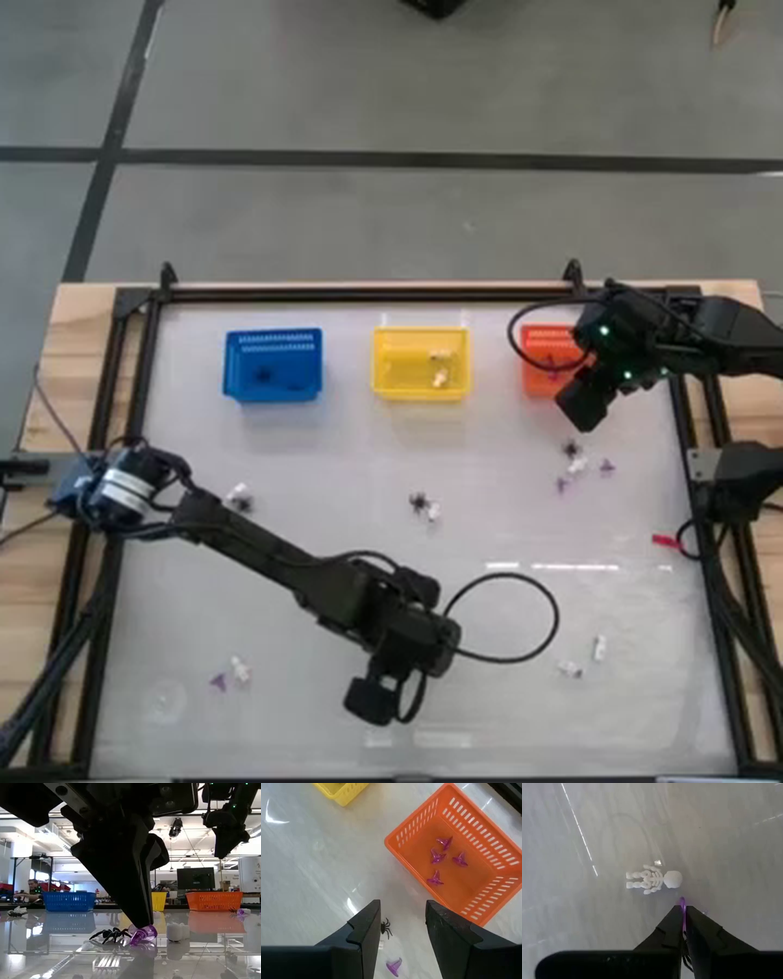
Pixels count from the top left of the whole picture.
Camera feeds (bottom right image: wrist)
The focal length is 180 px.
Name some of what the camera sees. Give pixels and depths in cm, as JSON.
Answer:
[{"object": "white skeleton", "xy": [653, 881], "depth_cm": 11.3}]

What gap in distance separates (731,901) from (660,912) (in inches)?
1.95

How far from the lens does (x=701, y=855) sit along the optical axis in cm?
11.7

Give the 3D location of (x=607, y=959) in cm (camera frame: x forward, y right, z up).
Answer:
(3.6, -0.9, -1.6)

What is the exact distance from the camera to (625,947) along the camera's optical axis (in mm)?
115

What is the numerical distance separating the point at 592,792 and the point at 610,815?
0.061 feet

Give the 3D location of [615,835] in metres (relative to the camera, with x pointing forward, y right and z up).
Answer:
(0.116, -0.023, 0.030)

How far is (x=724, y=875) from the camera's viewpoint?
117 mm

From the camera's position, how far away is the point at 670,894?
0.116m

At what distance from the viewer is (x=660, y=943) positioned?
62 millimetres

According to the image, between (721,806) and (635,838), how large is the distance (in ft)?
0.206

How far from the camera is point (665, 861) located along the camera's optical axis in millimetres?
116

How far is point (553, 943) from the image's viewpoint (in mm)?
115

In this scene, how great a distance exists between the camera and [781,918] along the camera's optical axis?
0.117 metres

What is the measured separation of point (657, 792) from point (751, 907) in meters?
0.101
